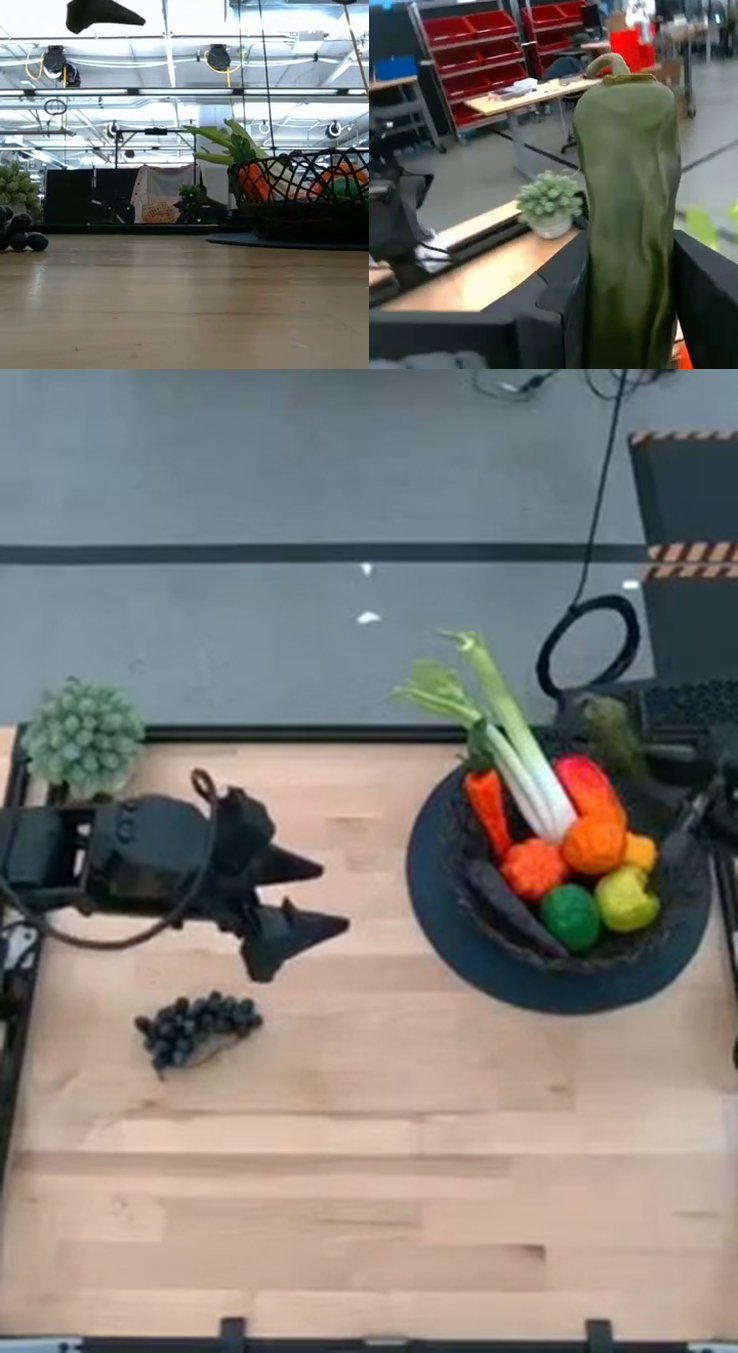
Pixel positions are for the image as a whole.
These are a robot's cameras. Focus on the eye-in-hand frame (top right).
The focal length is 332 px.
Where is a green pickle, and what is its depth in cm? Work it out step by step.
Pixel: (624, 195)
Edges: (589, 212), (675, 209)
Size in the image = √((675 - 589)² + (212 - 209)²) = 86 px
Actual size ≈ 2.4 cm
Distance = focal length · actual size / size in the image = 332 · 2.4 / 86 = 9.3 cm
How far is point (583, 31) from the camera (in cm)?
469.6
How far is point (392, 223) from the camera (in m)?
0.34
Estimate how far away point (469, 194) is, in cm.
294.4
